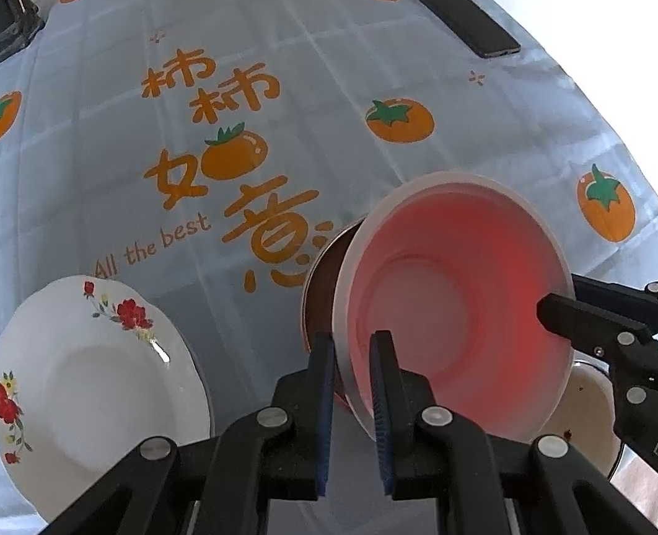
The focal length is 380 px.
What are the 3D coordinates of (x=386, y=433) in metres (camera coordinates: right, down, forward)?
(0.012, 0.036, 0.077)

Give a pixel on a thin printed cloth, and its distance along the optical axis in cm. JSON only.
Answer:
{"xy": [282, 22], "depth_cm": 35.8}

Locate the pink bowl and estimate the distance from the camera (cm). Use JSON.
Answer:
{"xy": [453, 307], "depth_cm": 18.1}

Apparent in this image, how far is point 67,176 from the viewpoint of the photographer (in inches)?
11.16

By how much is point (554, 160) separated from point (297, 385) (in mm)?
342

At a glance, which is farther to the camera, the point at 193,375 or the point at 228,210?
the point at 228,210

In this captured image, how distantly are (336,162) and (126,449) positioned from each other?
10.44 inches

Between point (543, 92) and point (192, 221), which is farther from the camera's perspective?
point (543, 92)

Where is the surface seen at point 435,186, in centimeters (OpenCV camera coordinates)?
(4.0, -3.0, 13.7)

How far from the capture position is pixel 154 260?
0.865ft

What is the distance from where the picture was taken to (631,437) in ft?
0.269

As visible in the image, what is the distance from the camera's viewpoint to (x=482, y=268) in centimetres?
17.3

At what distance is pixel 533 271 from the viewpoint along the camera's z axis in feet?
0.509

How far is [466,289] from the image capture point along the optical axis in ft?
0.593

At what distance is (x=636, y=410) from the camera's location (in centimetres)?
8.2

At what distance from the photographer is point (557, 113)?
33.8 cm

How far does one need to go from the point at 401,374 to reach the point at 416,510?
0.184 meters

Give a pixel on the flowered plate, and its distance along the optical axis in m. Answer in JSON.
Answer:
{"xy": [96, 388], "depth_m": 0.215}

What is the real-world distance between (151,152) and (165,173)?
30mm

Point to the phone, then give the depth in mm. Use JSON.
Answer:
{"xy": [462, 17], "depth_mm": 375}

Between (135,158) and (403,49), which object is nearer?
(135,158)
